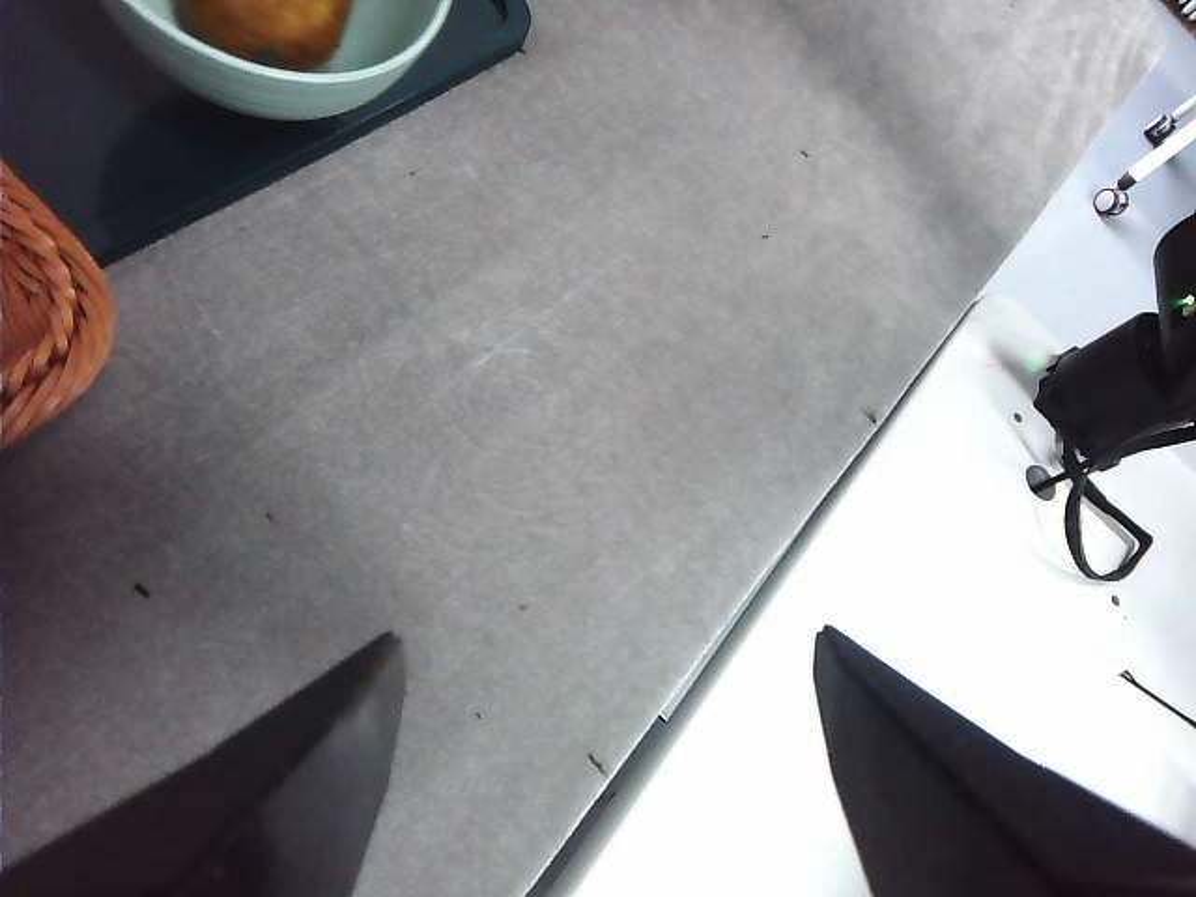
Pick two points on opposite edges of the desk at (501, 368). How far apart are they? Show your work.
Physical span: about 25.1 cm
Opposite edges: (266, 191), (764, 567)
Span in the image = sqrt((764 - 266)^2 + (567 - 191)^2) = 624 px
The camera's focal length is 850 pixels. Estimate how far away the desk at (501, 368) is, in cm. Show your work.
Distance = focal length * physical span / span in the image = 850 * 25.1 / 624 = 34.2 cm
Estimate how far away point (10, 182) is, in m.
0.230
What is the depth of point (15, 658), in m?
0.243
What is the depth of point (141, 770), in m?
0.245
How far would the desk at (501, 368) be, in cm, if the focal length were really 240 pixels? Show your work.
Distance = focal length * physical span / span in the image = 240 * 25.1 / 624 = 9.7 cm
